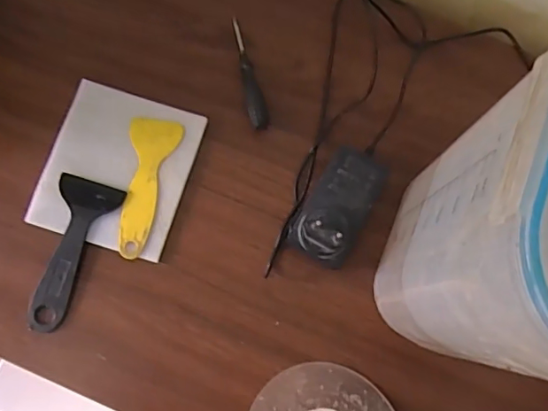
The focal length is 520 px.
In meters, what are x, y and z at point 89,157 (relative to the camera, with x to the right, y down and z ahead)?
(-0.162, -0.042, 0.461)

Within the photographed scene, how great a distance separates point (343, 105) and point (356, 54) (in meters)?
0.049

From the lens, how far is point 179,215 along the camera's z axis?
18.29 inches

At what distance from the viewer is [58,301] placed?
0.443 m

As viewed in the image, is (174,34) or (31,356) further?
(174,34)

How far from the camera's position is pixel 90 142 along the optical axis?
1.518 ft

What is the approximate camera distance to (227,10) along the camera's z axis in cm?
49.6

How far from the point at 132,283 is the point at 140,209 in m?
0.064

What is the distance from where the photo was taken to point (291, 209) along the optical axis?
0.468m

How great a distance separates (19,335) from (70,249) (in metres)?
0.082

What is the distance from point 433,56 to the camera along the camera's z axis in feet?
1.599

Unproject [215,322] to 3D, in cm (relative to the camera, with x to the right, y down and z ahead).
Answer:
(-5.0, 10.1, 45.1)

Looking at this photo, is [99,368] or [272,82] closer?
[99,368]

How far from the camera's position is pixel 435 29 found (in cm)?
48.9

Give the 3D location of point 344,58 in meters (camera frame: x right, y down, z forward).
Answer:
(0.066, -0.136, 0.487)

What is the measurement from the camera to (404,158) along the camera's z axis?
483mm

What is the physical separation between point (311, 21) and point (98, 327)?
0.337 meters

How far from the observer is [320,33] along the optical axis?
19.51 inches

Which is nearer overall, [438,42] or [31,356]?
[31,356]

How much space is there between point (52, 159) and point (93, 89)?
2.81 inches

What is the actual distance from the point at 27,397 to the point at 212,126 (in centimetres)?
102.6
